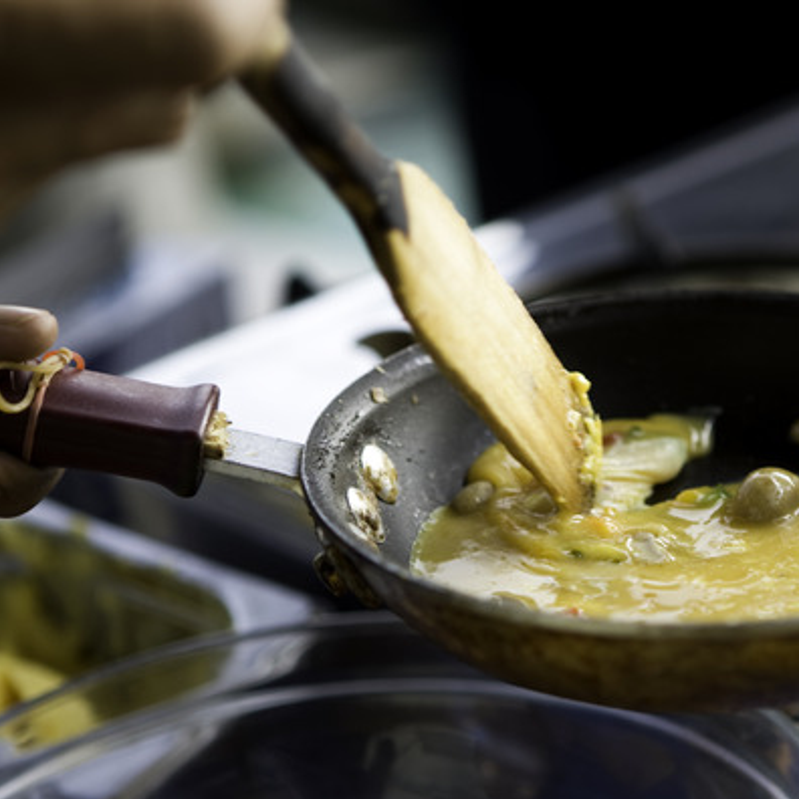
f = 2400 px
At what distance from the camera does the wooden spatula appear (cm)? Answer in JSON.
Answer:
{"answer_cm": 58.3}
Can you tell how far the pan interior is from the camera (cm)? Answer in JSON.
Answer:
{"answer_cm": 69.9}
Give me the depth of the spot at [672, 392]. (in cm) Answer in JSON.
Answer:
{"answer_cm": 70.2}
